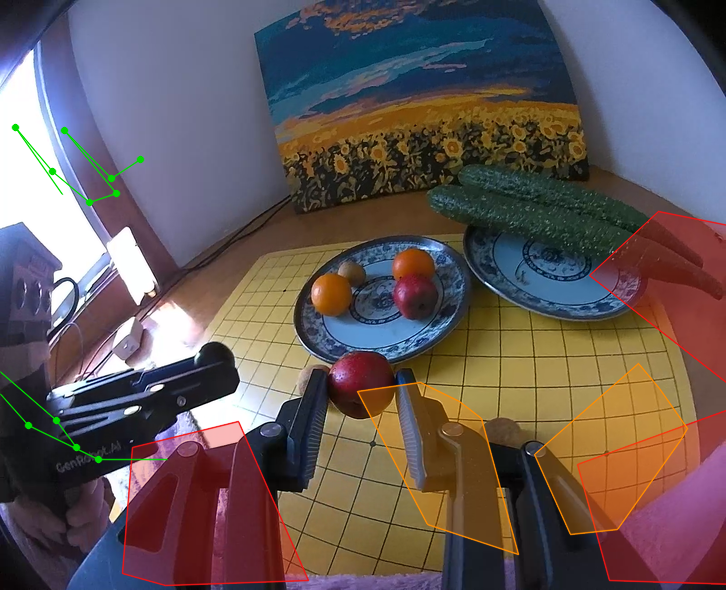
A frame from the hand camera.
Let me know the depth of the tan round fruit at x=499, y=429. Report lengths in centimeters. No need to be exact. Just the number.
12
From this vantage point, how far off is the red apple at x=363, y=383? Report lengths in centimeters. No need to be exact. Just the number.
11
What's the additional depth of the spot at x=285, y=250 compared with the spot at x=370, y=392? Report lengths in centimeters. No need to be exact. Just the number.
27
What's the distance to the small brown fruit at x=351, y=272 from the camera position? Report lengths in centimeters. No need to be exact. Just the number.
24
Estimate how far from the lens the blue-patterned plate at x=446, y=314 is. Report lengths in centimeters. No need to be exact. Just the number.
20
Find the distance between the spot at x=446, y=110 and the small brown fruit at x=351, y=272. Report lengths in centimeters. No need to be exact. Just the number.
29
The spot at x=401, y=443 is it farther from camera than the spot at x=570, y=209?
no
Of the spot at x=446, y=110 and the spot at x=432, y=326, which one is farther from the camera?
spot at x=446, y=110
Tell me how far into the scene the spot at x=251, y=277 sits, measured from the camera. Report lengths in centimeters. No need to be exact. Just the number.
35
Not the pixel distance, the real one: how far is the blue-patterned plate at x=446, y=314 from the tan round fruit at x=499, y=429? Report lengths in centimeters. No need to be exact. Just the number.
10
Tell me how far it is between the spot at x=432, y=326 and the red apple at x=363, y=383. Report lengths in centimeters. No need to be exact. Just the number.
10
